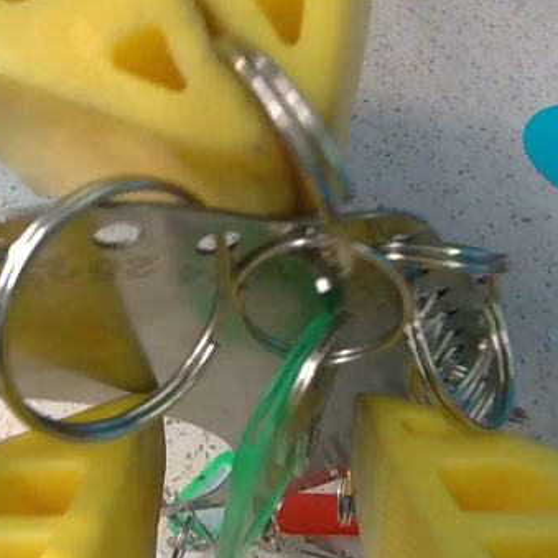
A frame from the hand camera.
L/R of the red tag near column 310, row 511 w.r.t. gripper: Right
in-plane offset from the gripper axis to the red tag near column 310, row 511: Right by 0.8 in, down by 4.9 in
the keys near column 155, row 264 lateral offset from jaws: Left by 0.4 in
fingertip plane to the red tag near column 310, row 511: 3.2 in
